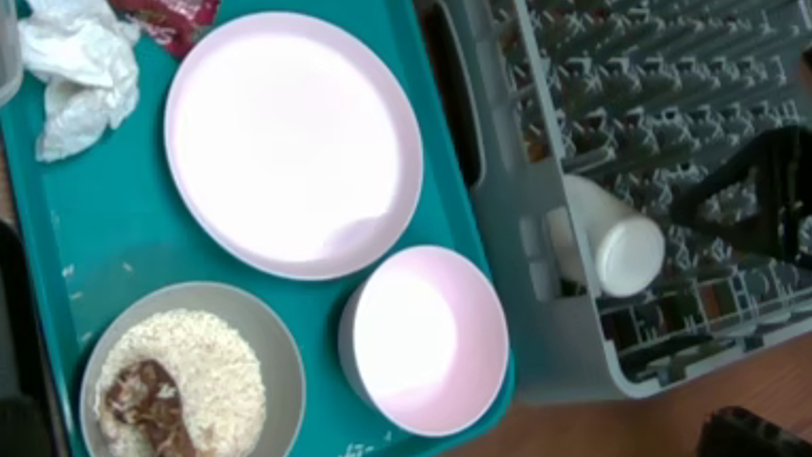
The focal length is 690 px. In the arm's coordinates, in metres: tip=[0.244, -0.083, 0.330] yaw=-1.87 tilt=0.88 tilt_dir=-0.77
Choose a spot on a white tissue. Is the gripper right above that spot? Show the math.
White tissue: at (79, 41)
Spot straight below the gripper: (83, 408)
Offset right in the image: about -0.027 m
Offset up in the image: about 0.200 m
Image right, in the arm's axes = (cos(yaw), sin(yaw)) = (cos(-1.87), sin(-1.87)) = (-0.295, -0.956)
Image up, in the arm's axes = (-sin(yaw), cos(yaw)) = (0.956, -0.295)
Move = offset right * image right + offset up * image up = -0.027 * (-0.295, -0.956) + 0.200 * (0.956, -0.295) = (0.199, -0.033) m
New position = tip + move = (0.244, -0.083) + (0.199, -0.033) = (0.443, -0.116) m
Length of the move = sqrt(0.199^2 + (-0.033)^2) = 0.202 m
Lined up (within 0.02 m)? 0.202 >= 0.02, so no
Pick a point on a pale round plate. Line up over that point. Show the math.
Pale round plate: at (292, 120)
Spot straight below the gripper: (83, 408)
Offset right in the image: about 0.117 m
Offset up in the image: about 0.193 m
Image right, in the arm's axes = (cos(yaw), sin(yaw)) = (cos(-1.87), sin(-1.87)) = (-0.295, -0.956)
Image up, in the arm's axes = (-sin(yaw), cos(yaw)) = (0.956, -0.295)
Move = offset right * image right + offset up * image up = 0.117 * (-0.295, -0.956) + 0.193 * (0.956, -0.295) = (0.150, -0.169) m
New position = tip + move = (0.244, -0.083) + (0.150, -0.169) = (0.394, -0.252) m
Length of the move = sqrt(0.150^2 + (-0.169)^2) = 0.226 m
Lined up before moving (within 0.02 m)? 0.226 >= 0.02, so no
